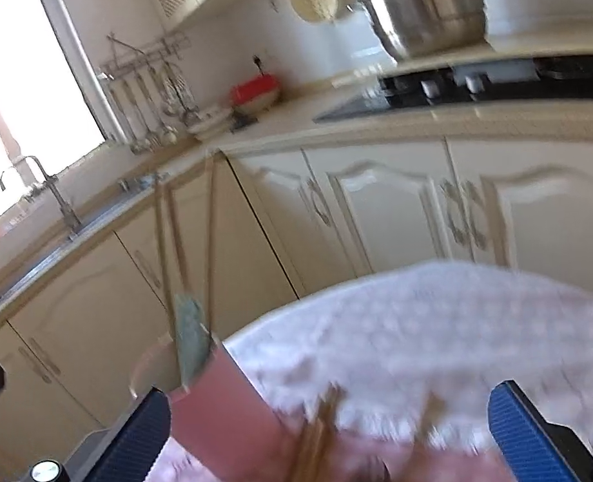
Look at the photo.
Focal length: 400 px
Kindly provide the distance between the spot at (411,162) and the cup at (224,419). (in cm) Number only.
61.1
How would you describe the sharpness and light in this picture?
Blurry, with a bright, overexposed window
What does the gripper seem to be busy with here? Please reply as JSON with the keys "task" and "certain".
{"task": "handling or sorting stick-like items around a pink container on a table", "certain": false}
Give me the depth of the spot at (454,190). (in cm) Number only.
69.1
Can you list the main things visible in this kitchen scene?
Cabinets, stove, metal pot, sink, hanging utensils, cloth-covered table, pink container, sticks
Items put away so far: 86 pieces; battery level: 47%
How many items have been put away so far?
So far, 86 pieces have been put away.
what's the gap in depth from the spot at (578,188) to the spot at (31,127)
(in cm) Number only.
95.5
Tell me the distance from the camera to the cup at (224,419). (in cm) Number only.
26.7
